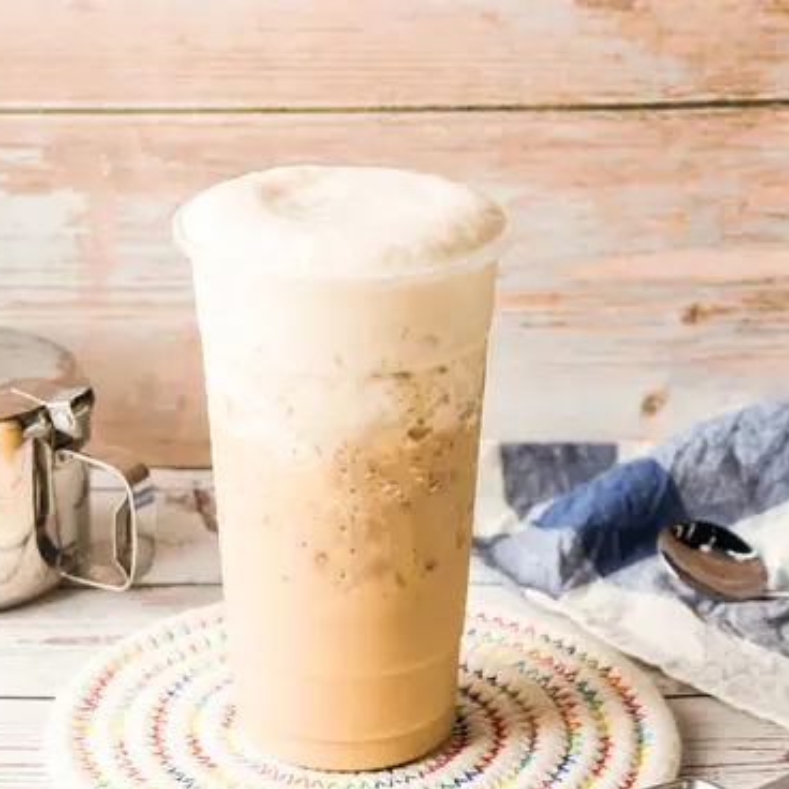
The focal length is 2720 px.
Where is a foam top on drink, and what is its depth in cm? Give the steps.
Location: (337, 221)
Edges: (174, 221), (504, 221)
Size in pixels = 504 - 174 = 330 px
True size: about 9.2 cm
Depth = focal length * true size / size in pixels = 2720 * 9.2 / 330 = 75.8 cm
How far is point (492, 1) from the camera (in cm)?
97.2
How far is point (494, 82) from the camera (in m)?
0.984
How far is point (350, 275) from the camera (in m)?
0.741
